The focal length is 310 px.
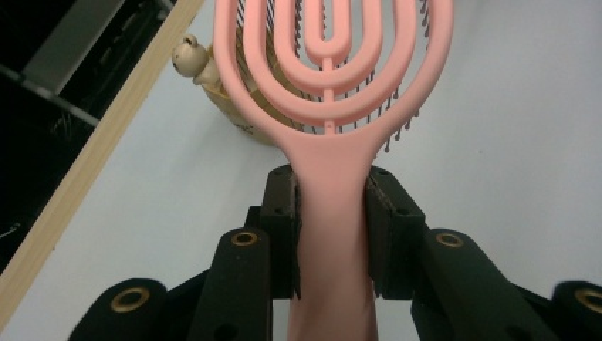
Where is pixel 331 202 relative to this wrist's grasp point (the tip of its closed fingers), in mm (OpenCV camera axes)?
(-1, 2, -22)

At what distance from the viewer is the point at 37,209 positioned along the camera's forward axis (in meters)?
1.24

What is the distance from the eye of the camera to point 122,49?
71.88 inches

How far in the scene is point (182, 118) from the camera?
13.59 inches

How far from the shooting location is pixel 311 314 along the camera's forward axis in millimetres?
86

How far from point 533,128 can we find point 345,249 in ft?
0.66

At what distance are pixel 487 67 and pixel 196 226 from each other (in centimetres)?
27.9

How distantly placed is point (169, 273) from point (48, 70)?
5.170 ft

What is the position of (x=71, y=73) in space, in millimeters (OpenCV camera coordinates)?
(-1081, -459, 1440)

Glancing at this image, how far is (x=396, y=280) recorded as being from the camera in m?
0.08

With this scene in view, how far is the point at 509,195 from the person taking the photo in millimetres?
202

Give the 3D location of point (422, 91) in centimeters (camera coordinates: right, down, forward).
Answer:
(3.7, -2.4, 9.5)

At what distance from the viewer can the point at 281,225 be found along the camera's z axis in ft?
0.24

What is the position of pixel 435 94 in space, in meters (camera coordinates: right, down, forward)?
(0.109, -0.062, 0.249)

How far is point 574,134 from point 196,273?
0.30 m

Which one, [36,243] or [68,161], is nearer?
[36,243]

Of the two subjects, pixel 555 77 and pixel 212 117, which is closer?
pixel 555 77

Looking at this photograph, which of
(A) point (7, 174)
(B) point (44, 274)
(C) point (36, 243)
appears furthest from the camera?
(A) point (7, 174)

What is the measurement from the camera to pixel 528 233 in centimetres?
19.0

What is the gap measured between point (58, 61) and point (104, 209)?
4.845ft

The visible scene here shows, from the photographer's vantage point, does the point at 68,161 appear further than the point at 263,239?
Yes

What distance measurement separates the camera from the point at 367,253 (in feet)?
0.30

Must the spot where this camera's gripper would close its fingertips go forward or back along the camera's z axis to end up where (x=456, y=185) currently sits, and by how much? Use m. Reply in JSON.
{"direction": "forward", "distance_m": 0.103}

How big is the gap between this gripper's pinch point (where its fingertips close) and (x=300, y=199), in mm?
22

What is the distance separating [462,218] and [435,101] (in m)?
0.10

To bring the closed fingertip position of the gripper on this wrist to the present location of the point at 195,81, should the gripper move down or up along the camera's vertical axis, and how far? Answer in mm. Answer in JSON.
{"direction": "up", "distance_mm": 75}

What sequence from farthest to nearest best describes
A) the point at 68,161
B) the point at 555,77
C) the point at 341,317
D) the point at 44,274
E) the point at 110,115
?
the point at 68,161 → the point at 110,115 → the point at 44,274 → the point at 555,77 → the point at 341,317
